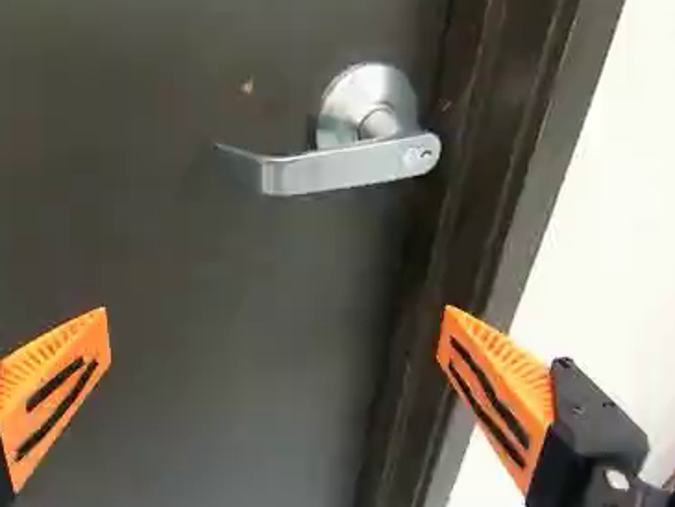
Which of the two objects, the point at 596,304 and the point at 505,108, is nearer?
the point at 505,108

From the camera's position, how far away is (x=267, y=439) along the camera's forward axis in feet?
1.567

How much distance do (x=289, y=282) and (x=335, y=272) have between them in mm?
45

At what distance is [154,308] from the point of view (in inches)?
12.93

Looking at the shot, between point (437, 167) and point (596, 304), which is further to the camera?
point (596, 304)

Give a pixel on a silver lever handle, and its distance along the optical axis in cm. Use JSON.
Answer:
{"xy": [339, 154], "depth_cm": 26.0}

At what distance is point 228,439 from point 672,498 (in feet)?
1.306

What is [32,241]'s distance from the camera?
25.9 centimetres

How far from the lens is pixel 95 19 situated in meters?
0.217

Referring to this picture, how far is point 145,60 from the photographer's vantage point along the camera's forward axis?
0.240 metres

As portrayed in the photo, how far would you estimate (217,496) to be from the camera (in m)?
0.486

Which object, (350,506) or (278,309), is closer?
(278,309)

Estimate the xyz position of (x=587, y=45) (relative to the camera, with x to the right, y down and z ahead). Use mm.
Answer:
(147, -125, 281)

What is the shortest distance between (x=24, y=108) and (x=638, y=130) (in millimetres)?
467

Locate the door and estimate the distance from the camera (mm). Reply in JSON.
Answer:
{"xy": [28, 124], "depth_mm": 226}

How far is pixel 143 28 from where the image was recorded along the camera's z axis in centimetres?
23.2

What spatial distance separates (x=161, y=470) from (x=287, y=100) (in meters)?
0.368

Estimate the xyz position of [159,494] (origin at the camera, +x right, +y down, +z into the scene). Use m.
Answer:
(-0.180, 0.244, 0.441)

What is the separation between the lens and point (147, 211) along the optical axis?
0.287 metres
